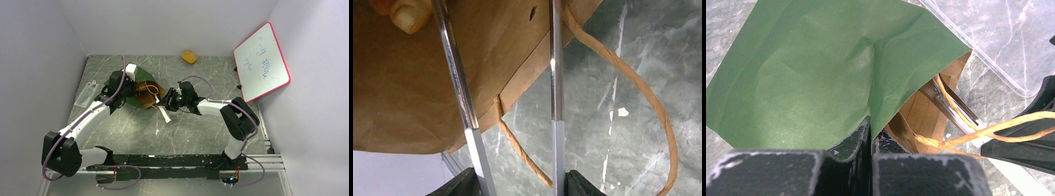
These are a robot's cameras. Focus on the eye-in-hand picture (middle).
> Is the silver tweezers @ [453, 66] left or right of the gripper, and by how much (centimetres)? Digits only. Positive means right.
-3.1
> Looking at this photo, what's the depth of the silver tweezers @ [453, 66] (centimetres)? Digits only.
13.1
